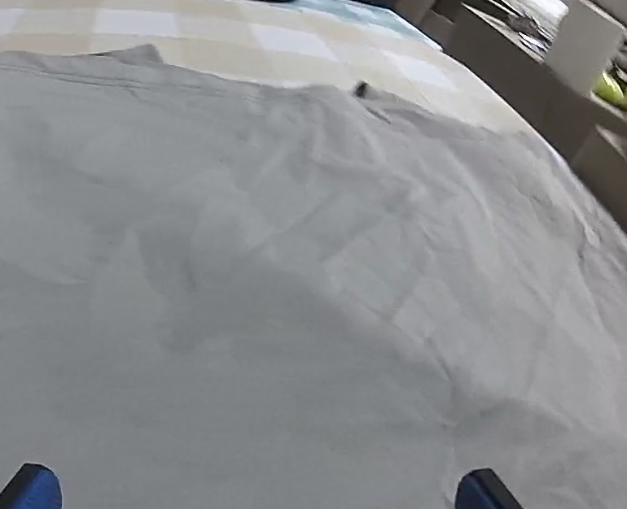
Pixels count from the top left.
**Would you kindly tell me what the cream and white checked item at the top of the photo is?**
It is a checked cloth covering the surface beneath the grey fabric.

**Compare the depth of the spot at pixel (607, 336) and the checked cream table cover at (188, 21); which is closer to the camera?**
The spot at pixel (607, 336) is closest.

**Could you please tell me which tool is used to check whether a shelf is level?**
A spirit level.

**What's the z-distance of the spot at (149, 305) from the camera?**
Depth: 17.2 centimetres.

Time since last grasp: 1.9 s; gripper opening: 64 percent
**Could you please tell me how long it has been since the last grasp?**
It has been 1.9 seconds since the last grasp.

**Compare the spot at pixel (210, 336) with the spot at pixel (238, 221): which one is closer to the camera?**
The spot at pixel (210, 336) is closest.

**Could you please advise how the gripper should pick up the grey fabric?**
Pinch a raised fold or an edge gently, then lift slowly so the fabric doesn't snag.

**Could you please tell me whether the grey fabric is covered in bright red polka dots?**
No, it's plain grey.

